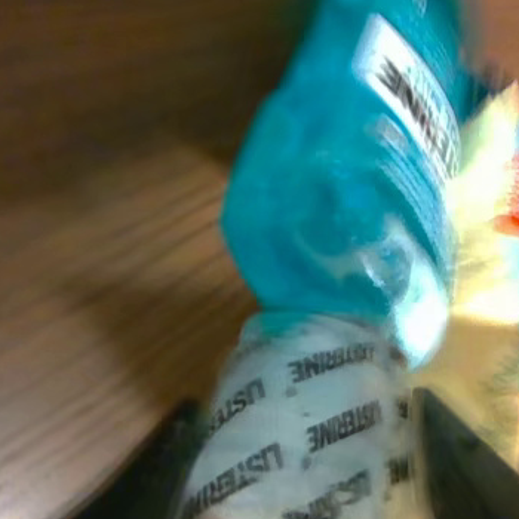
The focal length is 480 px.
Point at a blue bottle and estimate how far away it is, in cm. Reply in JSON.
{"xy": [338, 230], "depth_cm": 11.2}
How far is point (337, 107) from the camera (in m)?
0.118
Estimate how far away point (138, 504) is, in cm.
6.0
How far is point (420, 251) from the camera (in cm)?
12.1
